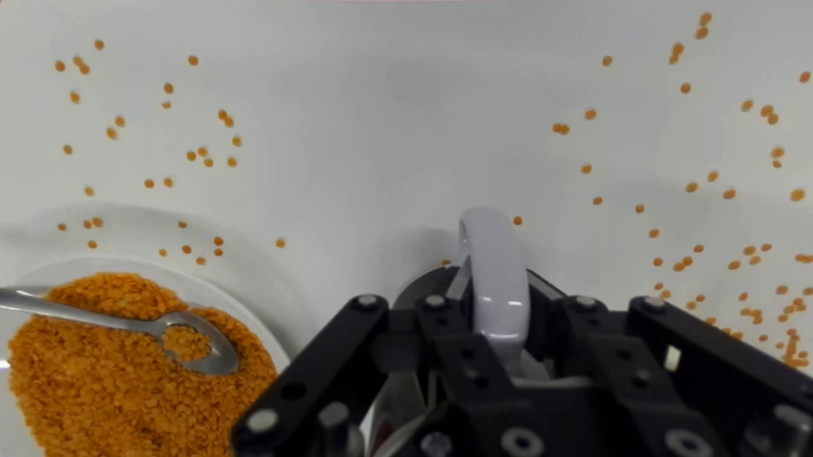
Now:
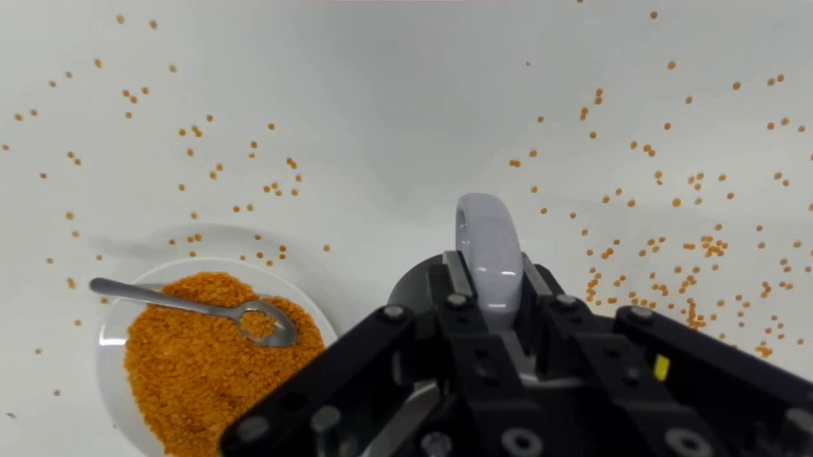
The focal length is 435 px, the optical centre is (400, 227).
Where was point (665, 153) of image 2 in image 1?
[794, 120]
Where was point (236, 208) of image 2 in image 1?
[149, 182]
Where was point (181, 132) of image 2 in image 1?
[59, 66]
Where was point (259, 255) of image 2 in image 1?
[186, 249]
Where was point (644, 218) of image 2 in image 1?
[746, 216]
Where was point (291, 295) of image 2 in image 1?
[230, 308]
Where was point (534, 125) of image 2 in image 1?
[596, 71]
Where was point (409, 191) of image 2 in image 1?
[401, 165]
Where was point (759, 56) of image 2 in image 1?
out of view
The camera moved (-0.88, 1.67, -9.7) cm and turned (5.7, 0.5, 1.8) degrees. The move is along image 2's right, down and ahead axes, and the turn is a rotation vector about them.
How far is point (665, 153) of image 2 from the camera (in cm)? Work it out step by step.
In image 1: (794, 120)
Lens distortion: small
Without the rotation = (794, 120) rotated by (-5.7, -0.5, -1.8) degrees = (776, 154)
Shift in x = 776 − 665 = 111 px
Pixels from centre = 776 − 400 = 376 px
Depth = (focal length × move right − pixels from centre × move ahead) / shift = (435 × (-0.88) − 376 × (-9.7)) / 111 = (-382.8 − (-3647.2)) / 111 = 3264.4 / 111 = 29.4 cm
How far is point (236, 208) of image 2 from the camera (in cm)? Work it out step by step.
In image 1: (149, 182)
Lens distortion: small
Without the rotation = (149, 182) rotated by (-5.7, -0.5, -1.8) degrees = (144, 233)
Shift in x = 144 − 236 = -92 px
Pixels from centre = 144 − 400 = -256 px
Depth = (focal length × move right − pixels from centre × move ahead) / shift = (435 × (-0.88) − (-256) × (-9.7)) / (-92) = (-382.8 − 2483.2) / (-92) = -2866 / (-92) = 31.2 cm
